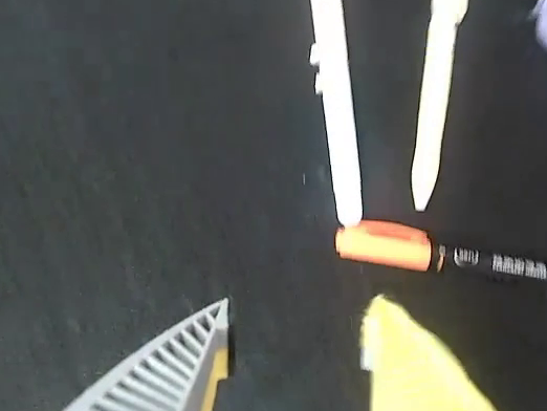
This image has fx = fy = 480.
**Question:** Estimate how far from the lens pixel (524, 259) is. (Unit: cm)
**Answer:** 23.2

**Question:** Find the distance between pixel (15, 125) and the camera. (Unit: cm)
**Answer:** 22.2

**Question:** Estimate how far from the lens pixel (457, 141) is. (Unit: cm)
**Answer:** 22.3

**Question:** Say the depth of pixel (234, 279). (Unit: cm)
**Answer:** 23.3

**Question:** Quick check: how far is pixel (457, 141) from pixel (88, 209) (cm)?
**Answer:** 17.7

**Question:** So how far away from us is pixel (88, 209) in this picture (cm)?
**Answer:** 22.8

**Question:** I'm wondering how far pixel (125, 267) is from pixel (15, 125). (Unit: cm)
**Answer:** 8.5

